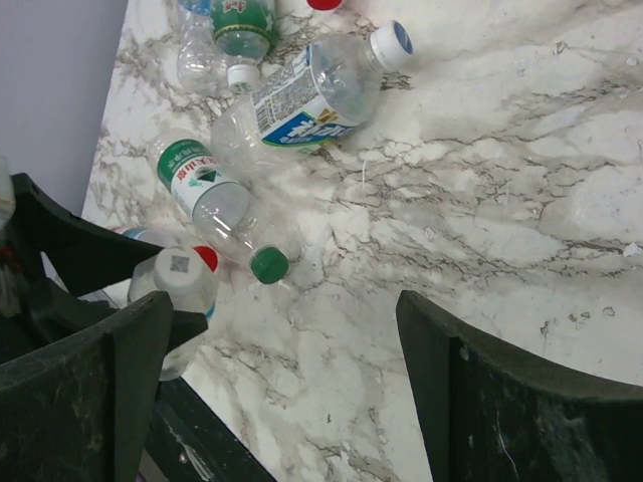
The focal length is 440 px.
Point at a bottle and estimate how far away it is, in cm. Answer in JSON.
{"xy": [311, 102], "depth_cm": 32.8}
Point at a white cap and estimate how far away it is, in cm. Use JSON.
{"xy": [388, 39], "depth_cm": 30.2}
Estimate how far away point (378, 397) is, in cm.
34.8
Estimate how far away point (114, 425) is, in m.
0.103
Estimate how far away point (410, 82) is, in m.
0.342
